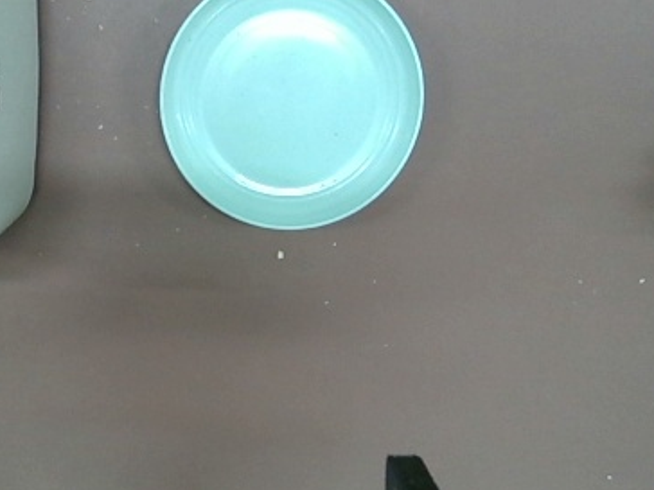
1. fingers to the mint-green plate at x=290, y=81 how far
About 0.407 m.
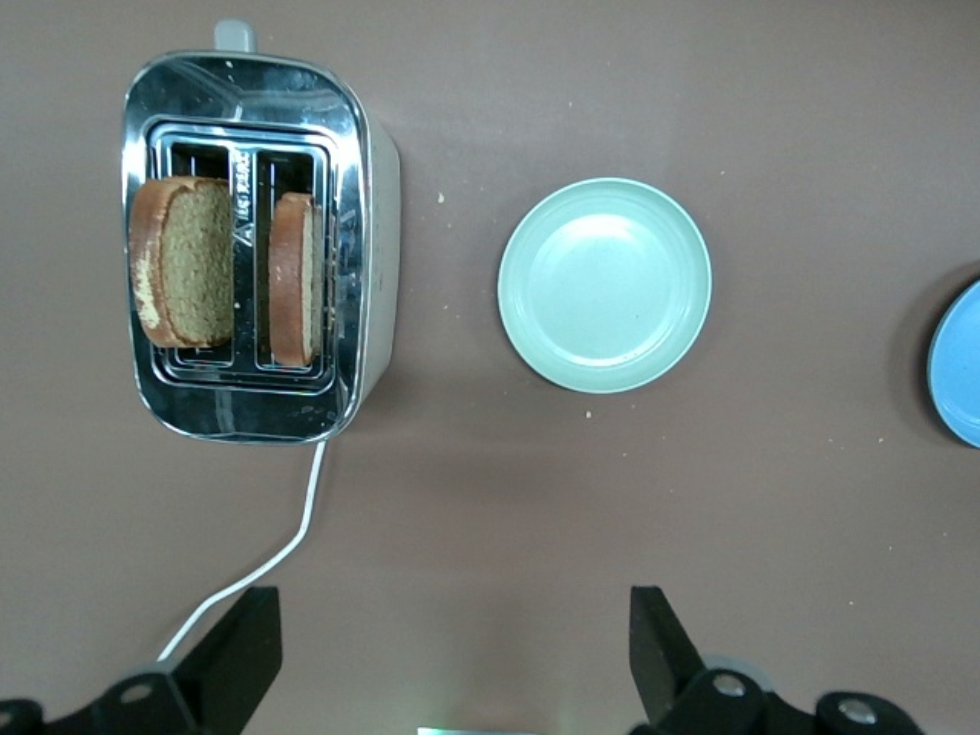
2. fingers to the bread slice at x=181, y=213 how far
About 0.293 m.
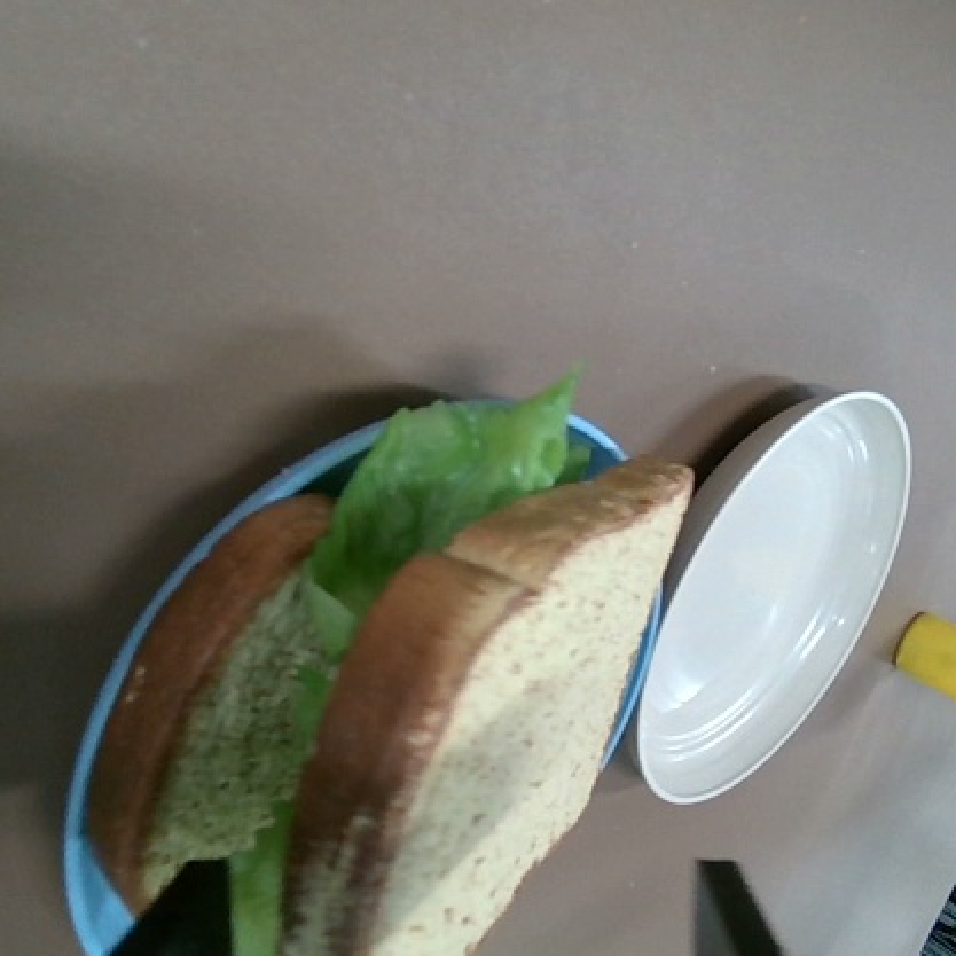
3. fingers to the blue plate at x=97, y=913 how far
About 0.110 m.
